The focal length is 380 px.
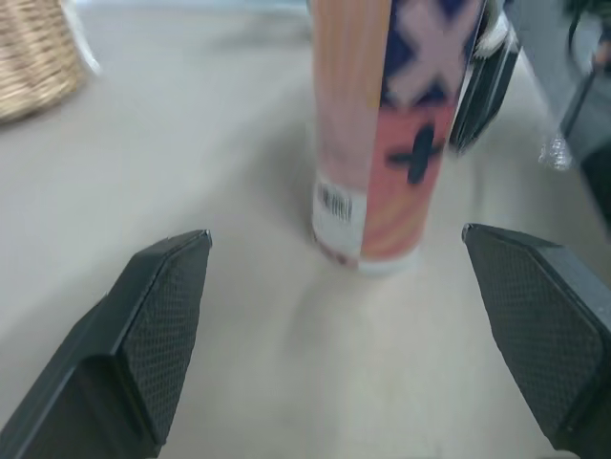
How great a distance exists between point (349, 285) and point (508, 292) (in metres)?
0.12

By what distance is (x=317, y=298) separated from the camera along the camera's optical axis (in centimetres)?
19.1

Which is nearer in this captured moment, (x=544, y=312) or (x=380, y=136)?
(x=544, y=312)

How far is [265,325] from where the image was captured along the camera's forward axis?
17.8 cm

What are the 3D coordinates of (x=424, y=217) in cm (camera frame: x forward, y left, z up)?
(18.9, -5.9, 0.5)

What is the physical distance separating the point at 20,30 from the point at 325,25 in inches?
12.27

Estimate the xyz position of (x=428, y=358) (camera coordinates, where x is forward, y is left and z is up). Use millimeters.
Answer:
(163, -53, -57)

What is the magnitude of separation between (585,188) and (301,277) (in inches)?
8.39

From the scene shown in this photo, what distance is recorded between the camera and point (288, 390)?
152 mm

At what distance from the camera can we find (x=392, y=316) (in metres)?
0.18

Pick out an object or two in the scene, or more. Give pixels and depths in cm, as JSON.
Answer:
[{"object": "tube", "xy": [381, 133], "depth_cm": 14.7}]

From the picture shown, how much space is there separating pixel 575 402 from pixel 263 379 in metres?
0.12

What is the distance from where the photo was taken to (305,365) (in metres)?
0.16

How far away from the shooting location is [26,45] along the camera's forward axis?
1.031 feet

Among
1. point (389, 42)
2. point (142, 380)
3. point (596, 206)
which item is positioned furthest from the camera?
point (596, 206)

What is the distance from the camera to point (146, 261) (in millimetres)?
73

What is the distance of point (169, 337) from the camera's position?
0.234 ft

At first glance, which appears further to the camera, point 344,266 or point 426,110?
point 344,266
